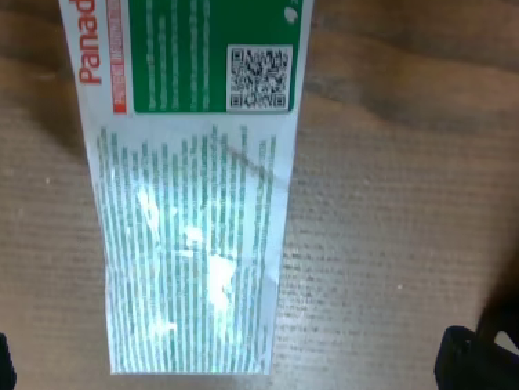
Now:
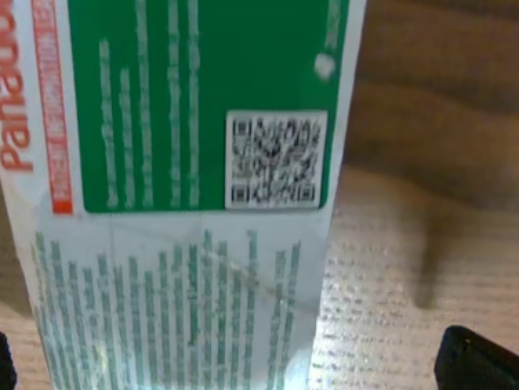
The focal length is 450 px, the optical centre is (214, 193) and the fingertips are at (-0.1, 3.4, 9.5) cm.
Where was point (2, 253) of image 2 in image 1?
[56, 164]
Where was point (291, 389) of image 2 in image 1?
[271, 248]
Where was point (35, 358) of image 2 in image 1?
[78, 249]
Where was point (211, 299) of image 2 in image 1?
[216, 175]
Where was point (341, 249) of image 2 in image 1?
[313, 162]
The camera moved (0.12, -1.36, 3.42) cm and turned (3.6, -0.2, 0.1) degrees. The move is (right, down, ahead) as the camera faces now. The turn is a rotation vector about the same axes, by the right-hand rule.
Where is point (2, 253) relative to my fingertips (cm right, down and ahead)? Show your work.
In image 1: (56, 164)
Lens distortion: small
Without the rotation = (56, 164) rotated by (-3.6, 0.2, -0.1) degrees = (58, 193)
Disparity in y = 193 - 253 = -60 px
Pixels from centre = 193 - 193 = 0 px
Depth = (focal length * move down - pixels from centre * move ahead) / disparity = (450 * (-1.36) - 0 * 3.42) / (-60) = (-612 - 0) / (-60) = -612 / (-60) = 10.2 cm
Right of the camera = (x - centre x) * depth / focal length = (2 - 214) * 10.2 / 450 = -4.8 cm
Down from the camera = (y - centre y) * depth / focal length = (253 - 193) * 10.2 / 450 = 1.4 cm
Offset = (right, down, depth) - fingertips = (-4.8, 1.4, 10.2) - (-0.1, 3.4, 9.5) = (-4.7, -2.0, 0.7) cm
Would the fingertips close on that exact spot? maybe
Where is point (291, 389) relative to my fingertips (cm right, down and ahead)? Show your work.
In image 1: (271, 248)
Lens distortion: small
Without the rotation = (271, 248) rotated by (-3.6, 0.2, -0.1) degrees = (273, 277)
Disparity in y = 277 - 389 = -112 px
Pixels from centre = 277 - 193 = 84 px
Depth = (focal length * move down - pixels from centre * move ahead) / disparity = (450 * (-1.36) - 84 * 3.42) / (-112) = (-612 - 287.28) / (-112) = -899.28 / (-112) = 8.0 cm
Right of the camera = (x - centre x) * depth / focal length = (291 - 214) * 8.0 / 450 = 1.4 cm
Down from the camera = (y - centre y) * depth / focal length = (389 - 193) * 8.0 / 450 = 3.5 cm
Offset = (right, down, depth) - fingertips = (1.4, 3.5, 8.0) - (-0.1, 3.4, 9.5) = (1.5, 0.1, -1.5) cm
Would the fingertips close on that exact spot? yes
